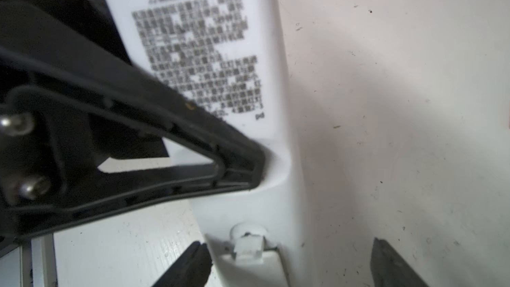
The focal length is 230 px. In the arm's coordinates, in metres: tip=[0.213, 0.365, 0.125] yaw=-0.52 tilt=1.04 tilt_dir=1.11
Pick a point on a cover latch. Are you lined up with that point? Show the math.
Cover latch: pixel (250, 244)
Spot straight below the gripper: (287, 251)
Gap right in the picture ≈ -0.015 m
Gap up in the picture ≈ 0.002 m
Picture right, in the arm's axes = (cos(yaw), sin(yaw)) = (cos(-0.52), sin(-0.52)) = (0.868, -0.497)
Picture up, in the arm's axes = (-sin(yaw), cos(yaw)) = (0.497, 0.868)
Move = gap right × picture right + gap up × picture up = -0.015 × (0.868, -0.497) + 0.002 × (0.497, 0.868) = (-0.012, 0.009) m
Target = tip + move = (0.213, 0.365) + (-0.012, 0.009) = (0.201, 0.374) m
Distance to move = √((-0.012)² + 0.009²) = 0.015 m
Lined up (within 0.02 m)? 0.015 < 0.02, so yes
